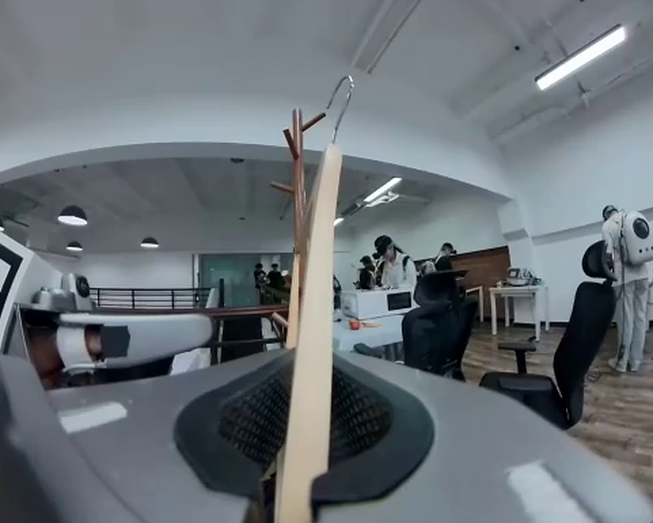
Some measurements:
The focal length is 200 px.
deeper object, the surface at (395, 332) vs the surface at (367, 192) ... The surface at (367, 192).
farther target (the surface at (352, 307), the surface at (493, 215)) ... The surface at (493, 215).
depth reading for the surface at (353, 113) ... 1.6 m.
